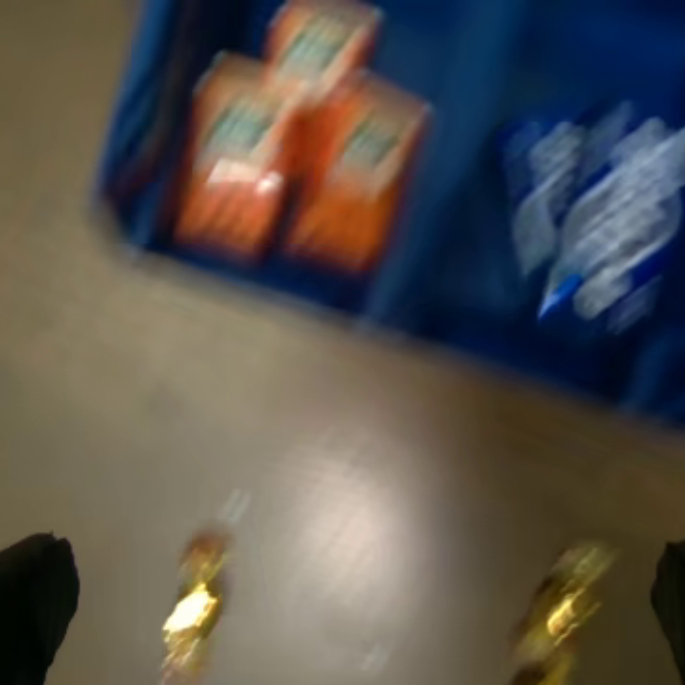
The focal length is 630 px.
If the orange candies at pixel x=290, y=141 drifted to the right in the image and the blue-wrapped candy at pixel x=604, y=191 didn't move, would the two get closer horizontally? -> yes
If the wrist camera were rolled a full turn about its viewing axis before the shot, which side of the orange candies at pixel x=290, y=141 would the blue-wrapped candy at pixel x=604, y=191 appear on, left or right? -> right
